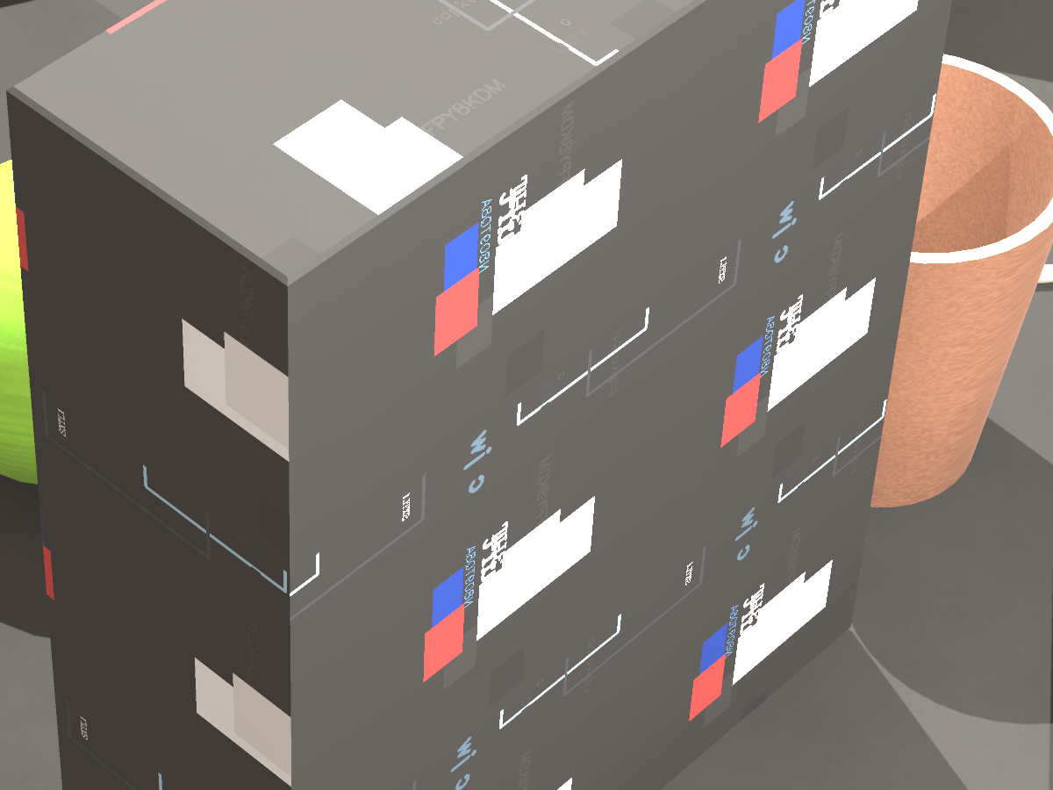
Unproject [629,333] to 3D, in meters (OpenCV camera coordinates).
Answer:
(0.017, -0.010, 0.596)

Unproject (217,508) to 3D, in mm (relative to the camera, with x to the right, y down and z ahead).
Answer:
(-48, 18, 557)

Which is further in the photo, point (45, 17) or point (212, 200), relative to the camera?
point (45, 17)

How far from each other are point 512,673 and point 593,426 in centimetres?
5.3

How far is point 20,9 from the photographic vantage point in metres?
0.872

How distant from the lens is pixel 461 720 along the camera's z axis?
0.624 meters

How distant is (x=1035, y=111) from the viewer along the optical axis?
736 millimetres

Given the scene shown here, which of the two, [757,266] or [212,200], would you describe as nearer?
[212,200]

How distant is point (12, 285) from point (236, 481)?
18.2cm

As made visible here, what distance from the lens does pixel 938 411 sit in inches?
29.23

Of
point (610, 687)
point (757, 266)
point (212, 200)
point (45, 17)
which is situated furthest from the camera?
point (45, 17)

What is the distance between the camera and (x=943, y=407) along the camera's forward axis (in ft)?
2.435

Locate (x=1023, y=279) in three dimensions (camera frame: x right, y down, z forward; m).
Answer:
(0.100, -0.023, 0.721)

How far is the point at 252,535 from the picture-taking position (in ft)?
1.816

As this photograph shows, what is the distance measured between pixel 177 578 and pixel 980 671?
219 mm

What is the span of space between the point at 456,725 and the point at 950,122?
0.658 feet

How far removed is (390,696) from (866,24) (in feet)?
0.454

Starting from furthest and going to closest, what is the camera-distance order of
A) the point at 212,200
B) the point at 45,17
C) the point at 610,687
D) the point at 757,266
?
the point at 45,17, the point at 610,687, the point at 757,266, the point at 212,200

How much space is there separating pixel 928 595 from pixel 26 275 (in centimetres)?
25.7

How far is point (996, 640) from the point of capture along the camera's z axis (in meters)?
0.742

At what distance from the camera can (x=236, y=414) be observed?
537 mm

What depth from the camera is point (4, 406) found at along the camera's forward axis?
2.365 ft
